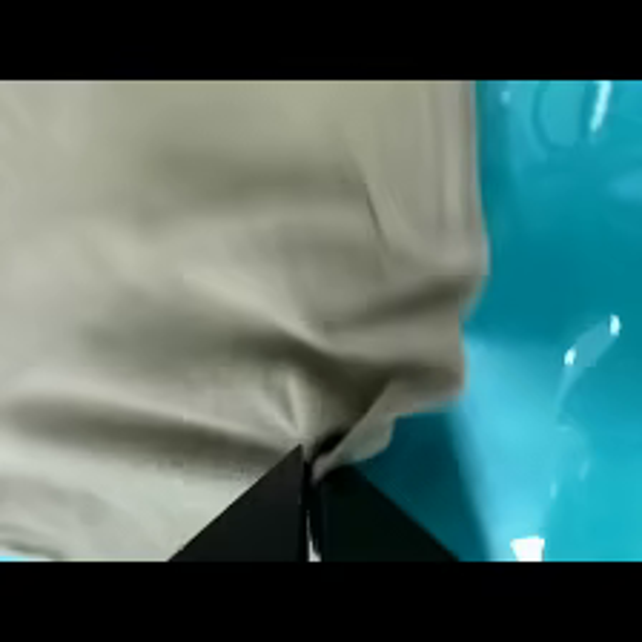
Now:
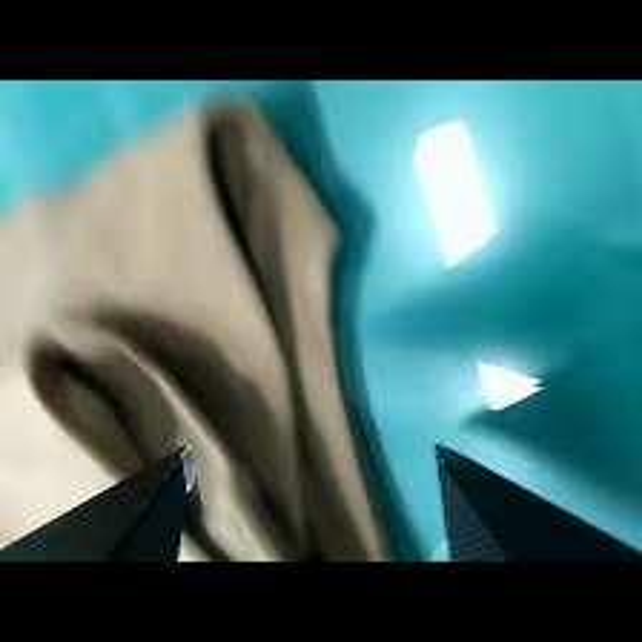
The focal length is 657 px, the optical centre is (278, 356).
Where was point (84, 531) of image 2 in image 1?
on the gripper
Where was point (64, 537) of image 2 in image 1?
on the gripper
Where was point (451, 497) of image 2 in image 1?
on the gripper
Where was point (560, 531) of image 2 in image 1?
on the gripper
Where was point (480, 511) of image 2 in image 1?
on the gripper
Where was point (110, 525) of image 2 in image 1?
on the gripper
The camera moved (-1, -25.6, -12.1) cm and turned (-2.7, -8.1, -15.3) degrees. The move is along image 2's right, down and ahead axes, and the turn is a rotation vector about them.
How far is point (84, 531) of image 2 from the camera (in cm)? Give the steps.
In image 1: it moves with the camera, so can't triangulate
Depth ≈ 11.7 cm
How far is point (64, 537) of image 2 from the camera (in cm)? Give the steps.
In image 1: it moves with the camera, so can't triangulate
Depth ≈ 11.5 cm
